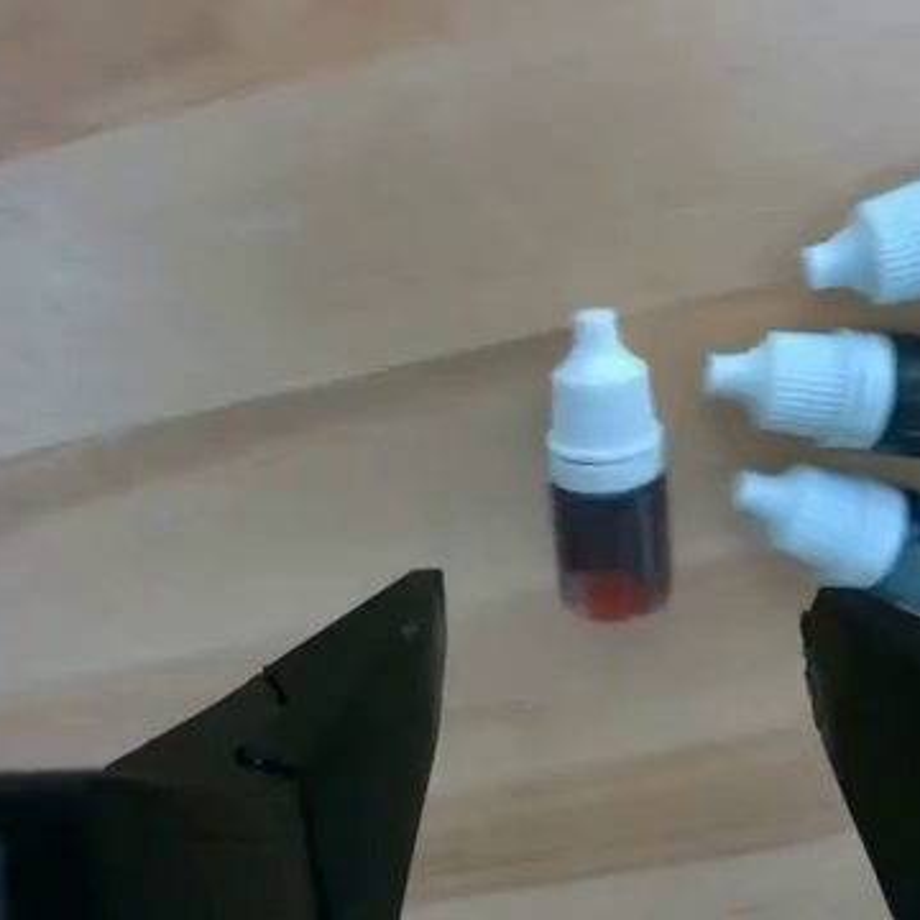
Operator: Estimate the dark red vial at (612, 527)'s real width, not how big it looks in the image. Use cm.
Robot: 1.7 cm.
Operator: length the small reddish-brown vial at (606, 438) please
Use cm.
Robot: 4.9 cm.
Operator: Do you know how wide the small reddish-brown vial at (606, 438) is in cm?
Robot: 1.7 cm.
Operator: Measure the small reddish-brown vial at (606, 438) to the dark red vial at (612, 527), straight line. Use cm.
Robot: 1.5 cm.
